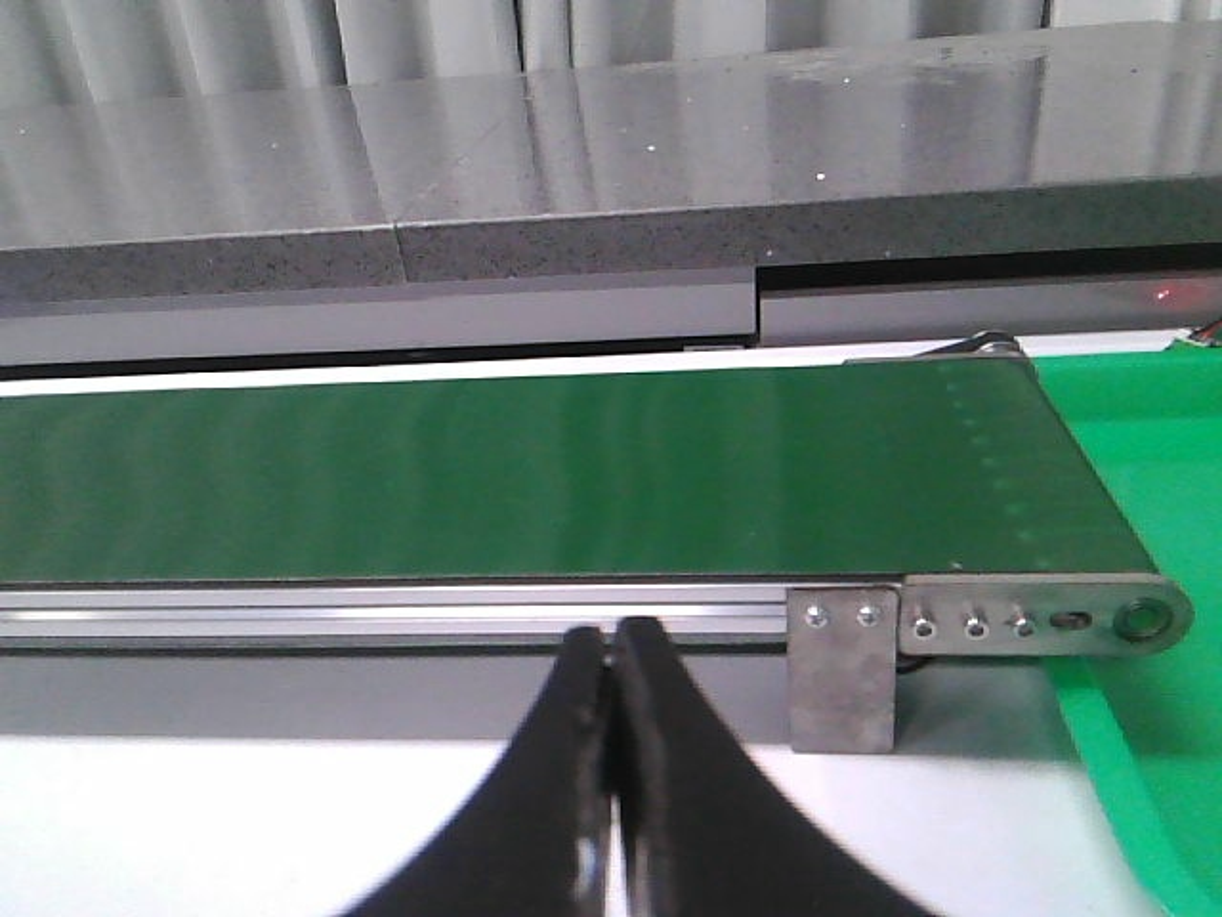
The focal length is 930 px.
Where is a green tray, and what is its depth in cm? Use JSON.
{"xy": [1142, 411], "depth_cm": 46.4}
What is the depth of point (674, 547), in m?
0.306
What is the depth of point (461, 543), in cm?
32.0
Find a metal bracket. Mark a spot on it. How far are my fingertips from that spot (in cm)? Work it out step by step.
Where the fingertips would meet: at (623, 692), depth ≈ 11.7 cm
Metal bracket: at (842, 625), depth ≈ 28.7 cm
Ahead = object depth − fingertip depth = 28.7 − 11.7 = 17.0 cm
Right of the fingertips ≈ 6.8 cm
Down from the fingertips ≈ 2.5 cm
Straight-line distance = √(ahead² + right² + down²) = √(17.0² + 6.8² + 2.5²) = 18.5 cm
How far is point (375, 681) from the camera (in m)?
0.366
